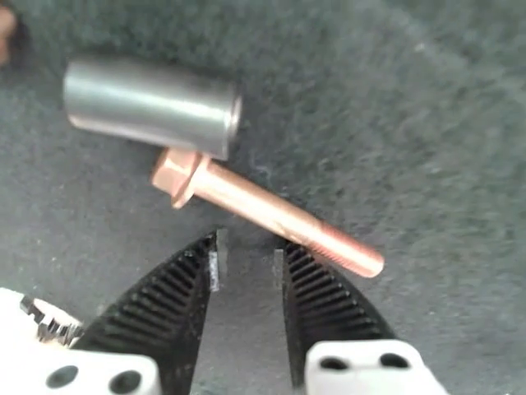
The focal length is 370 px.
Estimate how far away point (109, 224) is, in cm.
15.7
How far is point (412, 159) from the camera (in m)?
0.104
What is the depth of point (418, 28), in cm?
8.3
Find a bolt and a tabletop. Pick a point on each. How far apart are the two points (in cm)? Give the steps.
Bolt: at (263, 214), depth ≈ 12.0 cm
Tabletop: at (427, 123), depth ≈ 9.6 cm
Gap across the image ≈ 4.9 cm
Depth gap = 12.0 − 9.6 = 2.4 cm
Total distance = √(gap across the image² + depth gap²) = √(4.9² + 2.4²) = 5.5 cm
